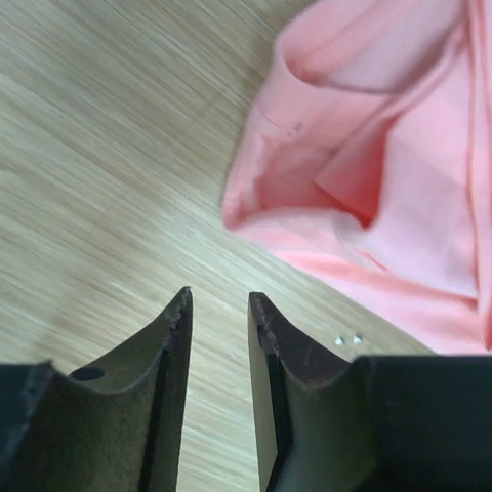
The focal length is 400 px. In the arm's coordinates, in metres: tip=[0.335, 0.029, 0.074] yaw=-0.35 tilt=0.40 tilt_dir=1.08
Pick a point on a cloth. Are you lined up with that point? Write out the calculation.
Cloth: at (396, 168)
Spot straight below the gripper: (216, 226)
Gap right in the picture ~ 0.081 m
Gap up in the picture ~ 0.034 m
Picture right, in the arm's axes = (cos(yaw), sin(yaw)) = (cos(-0.35), sin(-0.35)) = (0.939, -0.343)
Picture up, in the arm's axes = (-sin(yaw), cos(yaw)) = (0.343, 0.939)
Move = gap right * picture right + gap up * picture up = 0.081 * (0.939, -0.343) + 0.034 * (0.343, 0.939) = (0.088, 0.004) m
Target = tip + move = (0.335, 0.029) + (0.088, 0.004) = (0.423, 0.033) m
Length of the move = sqrt(0.088**2 + 0.004**2) = 0.088 m
Lined up (within 0.02 m)? 0.088 >= 0.02, so no
